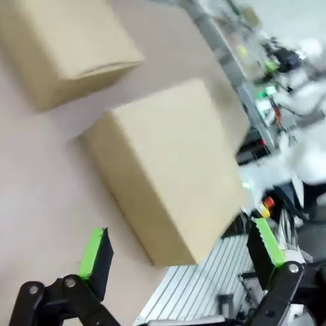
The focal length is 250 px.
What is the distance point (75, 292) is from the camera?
3.21 inches

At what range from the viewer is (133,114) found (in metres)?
0.325

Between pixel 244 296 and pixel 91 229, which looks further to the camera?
pixel 244 296

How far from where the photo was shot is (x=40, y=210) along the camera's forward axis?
10.77 inches

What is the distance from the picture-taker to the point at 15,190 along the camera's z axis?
25.6cm

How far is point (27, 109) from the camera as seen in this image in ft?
0.975

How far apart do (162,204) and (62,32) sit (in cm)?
26.1

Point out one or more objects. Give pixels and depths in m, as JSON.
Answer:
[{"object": "box", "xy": [167, 160], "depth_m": 0.348}]

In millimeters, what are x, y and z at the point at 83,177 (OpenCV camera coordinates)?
(-113, 20, 335)

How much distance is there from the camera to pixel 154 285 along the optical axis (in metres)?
0.370

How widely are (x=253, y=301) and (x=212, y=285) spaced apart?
19.3 centimetres

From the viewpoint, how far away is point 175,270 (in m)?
0.610

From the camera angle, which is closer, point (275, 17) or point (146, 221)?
point (146, 221)

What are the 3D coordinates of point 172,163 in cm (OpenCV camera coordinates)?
(1.3, 0.0, 35.2)

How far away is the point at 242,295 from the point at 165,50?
0.898m

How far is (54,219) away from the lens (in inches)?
11.15

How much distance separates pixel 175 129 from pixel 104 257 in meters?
0.287

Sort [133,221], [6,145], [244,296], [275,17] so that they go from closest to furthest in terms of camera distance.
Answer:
[6,145] → [133,221] → [244,296] → [275,17]
